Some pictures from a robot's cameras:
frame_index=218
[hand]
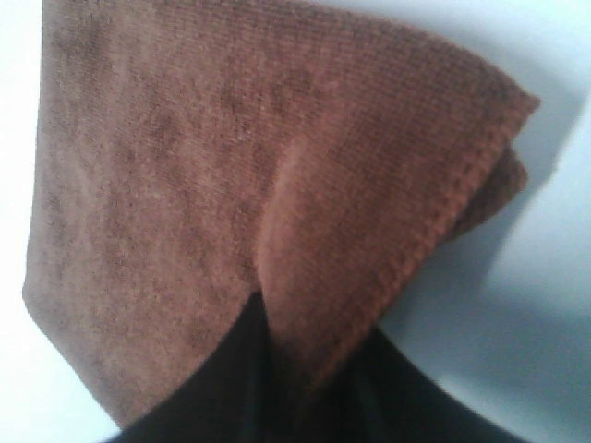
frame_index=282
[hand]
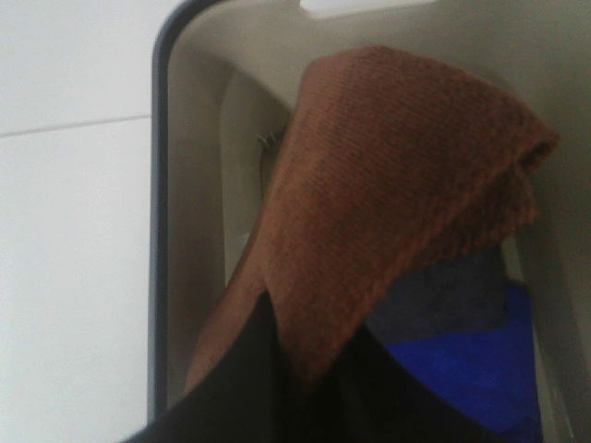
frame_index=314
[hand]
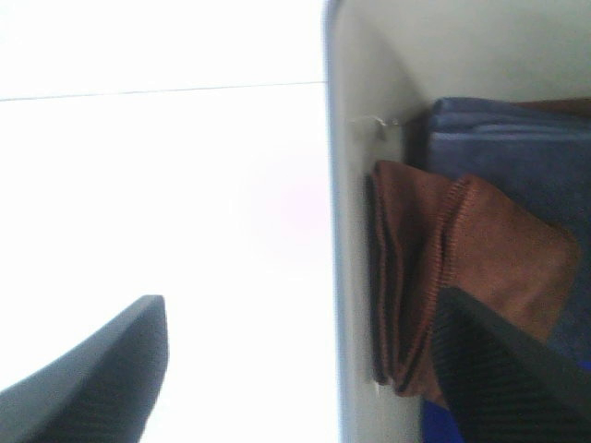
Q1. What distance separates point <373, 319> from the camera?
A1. 28.6cm

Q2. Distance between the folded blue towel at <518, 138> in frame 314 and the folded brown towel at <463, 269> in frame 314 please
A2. 12.5cm

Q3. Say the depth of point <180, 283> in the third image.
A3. 42.9cm

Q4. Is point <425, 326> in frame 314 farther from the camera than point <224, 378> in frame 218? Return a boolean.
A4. True

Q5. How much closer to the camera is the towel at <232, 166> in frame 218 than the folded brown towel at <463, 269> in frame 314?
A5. 16.1cm

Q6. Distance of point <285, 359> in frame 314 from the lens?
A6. 40.1cm

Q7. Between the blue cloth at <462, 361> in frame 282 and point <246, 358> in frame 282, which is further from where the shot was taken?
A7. The blue cloth at <462, 361> in frame 282

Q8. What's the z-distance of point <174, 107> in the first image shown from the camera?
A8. 13.9cm

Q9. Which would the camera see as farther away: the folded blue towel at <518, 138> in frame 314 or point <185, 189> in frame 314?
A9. Point <185, 189> in frame 314

